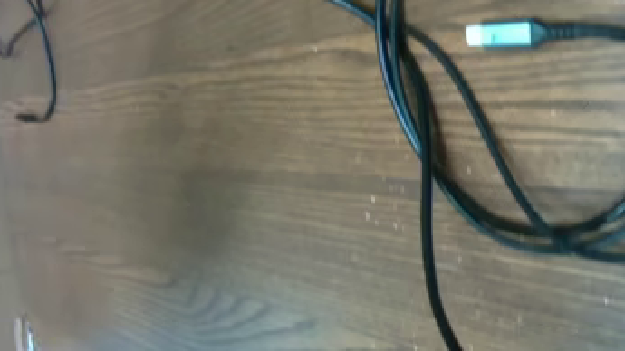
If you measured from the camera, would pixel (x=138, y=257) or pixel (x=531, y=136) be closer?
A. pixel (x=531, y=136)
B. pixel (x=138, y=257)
A. pixel (x=531, y=136)
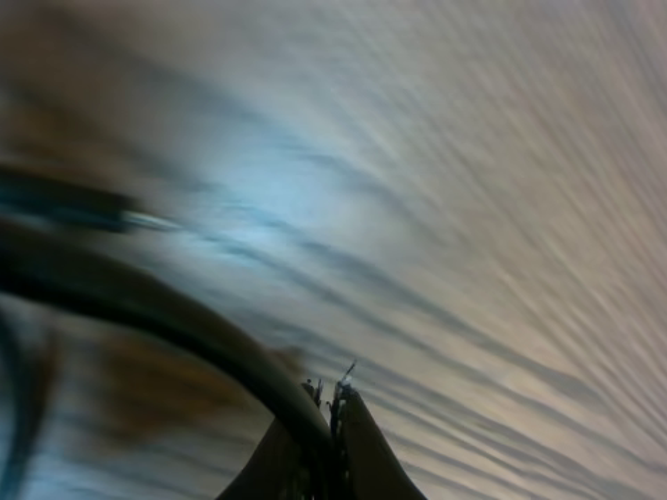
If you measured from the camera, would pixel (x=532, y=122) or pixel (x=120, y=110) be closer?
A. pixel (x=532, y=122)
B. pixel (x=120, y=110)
B. pixel (x=120, y=110)
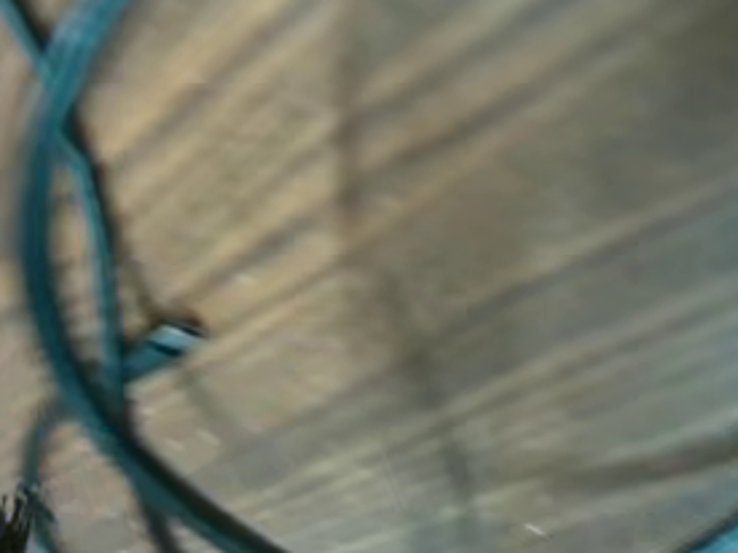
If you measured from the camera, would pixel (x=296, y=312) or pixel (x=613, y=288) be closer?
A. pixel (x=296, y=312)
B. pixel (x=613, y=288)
B. pixel (x=613, y=288)
